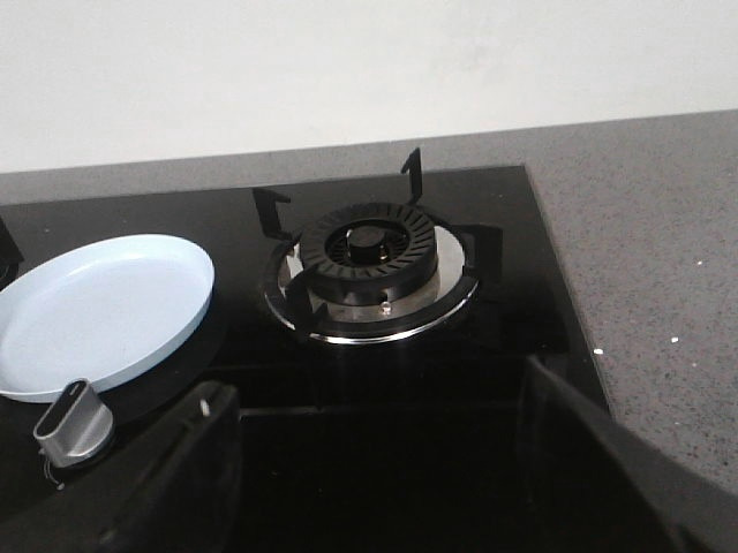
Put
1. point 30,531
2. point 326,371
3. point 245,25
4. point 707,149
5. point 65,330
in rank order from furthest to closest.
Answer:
1. point 245,25
2. point 707,149
3. point 65,330
4. point 326,371
5. point 30,531

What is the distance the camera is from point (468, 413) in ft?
1.113

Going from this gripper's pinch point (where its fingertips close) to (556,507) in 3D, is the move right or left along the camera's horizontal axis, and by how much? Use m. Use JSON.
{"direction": "right", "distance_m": 0.029}

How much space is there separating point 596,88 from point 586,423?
0.646m

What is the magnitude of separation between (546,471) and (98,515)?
71mm

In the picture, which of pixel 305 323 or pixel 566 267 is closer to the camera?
pixel 305 323

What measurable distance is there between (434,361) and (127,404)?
204 millimetres

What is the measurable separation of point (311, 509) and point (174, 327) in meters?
0.191

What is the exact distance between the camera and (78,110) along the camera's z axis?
688 mm

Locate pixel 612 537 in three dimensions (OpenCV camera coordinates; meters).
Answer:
(0.033, 0.036, 0.076)

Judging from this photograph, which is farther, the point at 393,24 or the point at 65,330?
the point at 393,24

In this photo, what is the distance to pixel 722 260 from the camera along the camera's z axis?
0.434 metres

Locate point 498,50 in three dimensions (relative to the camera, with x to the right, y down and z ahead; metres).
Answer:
(0.147, -0.234, 0.628)

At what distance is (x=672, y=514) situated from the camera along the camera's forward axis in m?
0.066

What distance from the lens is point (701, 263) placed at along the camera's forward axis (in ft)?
1.427

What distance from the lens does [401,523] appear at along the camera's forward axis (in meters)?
0.290

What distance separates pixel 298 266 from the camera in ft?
1.527

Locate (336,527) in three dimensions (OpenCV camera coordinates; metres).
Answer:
(-0.015, 0.135, 0.292)

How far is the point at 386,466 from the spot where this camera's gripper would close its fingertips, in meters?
0.217

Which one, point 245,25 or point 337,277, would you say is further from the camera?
point 245,25

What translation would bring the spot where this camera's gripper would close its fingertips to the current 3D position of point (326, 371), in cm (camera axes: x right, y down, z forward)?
(-2.9, 4.1, 26.4)

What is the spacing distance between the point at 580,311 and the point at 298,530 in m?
0.243

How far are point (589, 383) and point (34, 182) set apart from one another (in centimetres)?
67.4

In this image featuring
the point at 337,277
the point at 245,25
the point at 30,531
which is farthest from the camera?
the point at 245,25

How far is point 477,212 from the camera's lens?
1.723 ft

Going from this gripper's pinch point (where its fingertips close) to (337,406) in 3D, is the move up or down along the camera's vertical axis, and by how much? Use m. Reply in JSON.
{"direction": "down", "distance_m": 0.058}

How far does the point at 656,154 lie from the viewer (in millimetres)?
580
